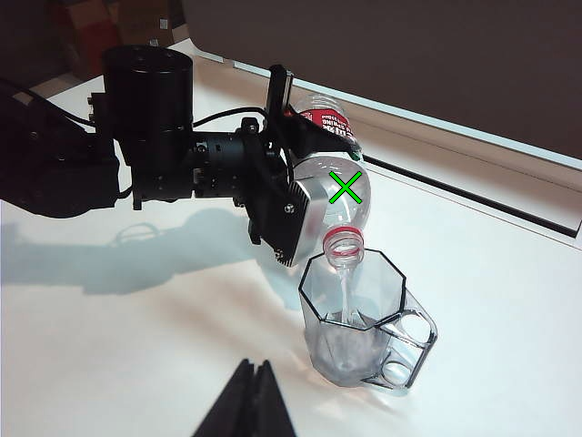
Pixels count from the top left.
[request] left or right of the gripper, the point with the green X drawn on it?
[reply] right
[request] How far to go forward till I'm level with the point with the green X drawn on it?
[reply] about 21.1 centimetres
